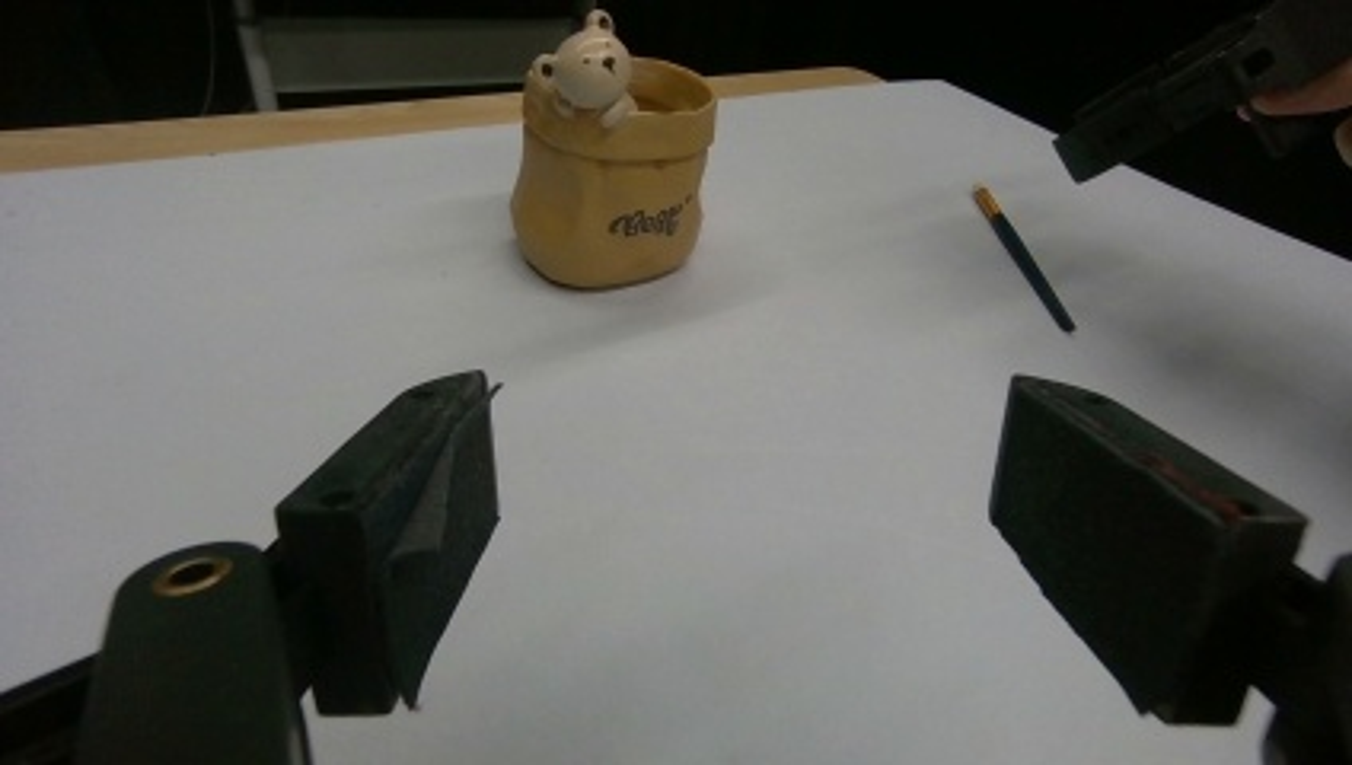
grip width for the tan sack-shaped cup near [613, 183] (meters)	0.074
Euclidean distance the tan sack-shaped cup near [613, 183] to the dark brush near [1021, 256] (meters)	0.244
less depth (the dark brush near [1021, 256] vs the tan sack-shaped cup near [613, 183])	tan sack-shaped cup
